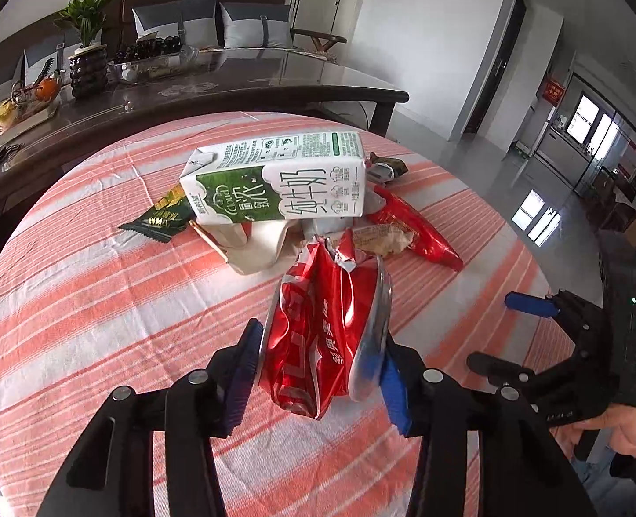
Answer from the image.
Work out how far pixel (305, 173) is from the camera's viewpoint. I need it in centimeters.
15.3 cm
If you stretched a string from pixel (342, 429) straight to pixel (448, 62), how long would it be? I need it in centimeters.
266.9 cm
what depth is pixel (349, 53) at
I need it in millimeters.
2338 mm
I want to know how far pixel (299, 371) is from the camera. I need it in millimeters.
96 mm
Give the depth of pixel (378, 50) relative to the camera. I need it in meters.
2.099 m
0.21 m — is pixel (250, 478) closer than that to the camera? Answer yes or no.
yes
